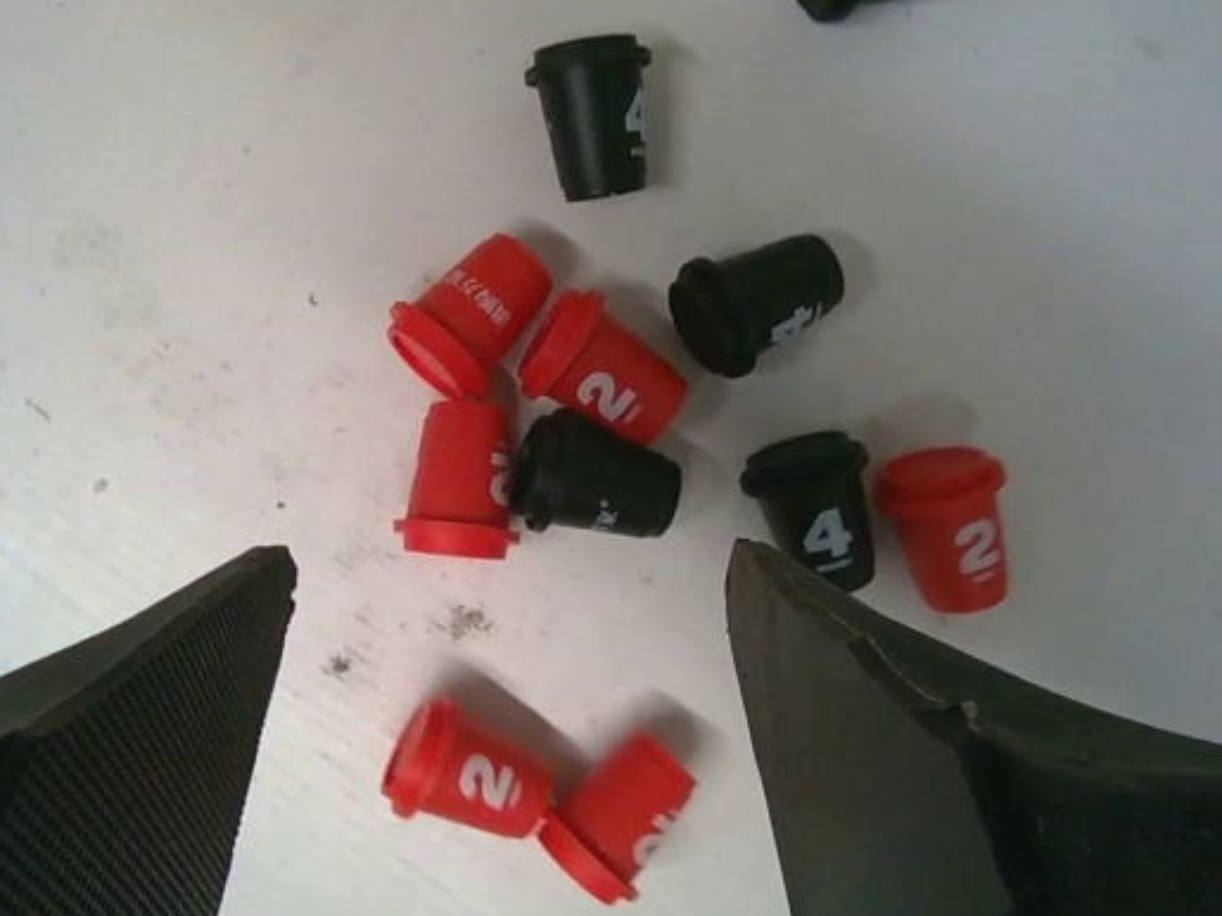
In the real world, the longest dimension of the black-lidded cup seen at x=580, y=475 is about 4.7 centimetres.
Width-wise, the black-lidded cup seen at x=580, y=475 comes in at 2.9 centimetres.
